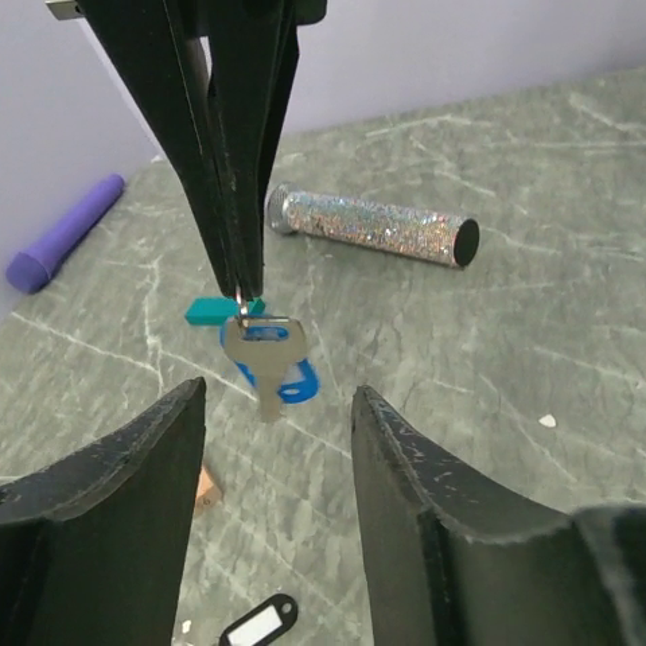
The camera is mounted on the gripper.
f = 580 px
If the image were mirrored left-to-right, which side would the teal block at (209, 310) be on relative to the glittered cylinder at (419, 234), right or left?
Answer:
Right
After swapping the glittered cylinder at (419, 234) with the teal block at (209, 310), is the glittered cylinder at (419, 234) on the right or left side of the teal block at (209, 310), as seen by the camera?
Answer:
Left
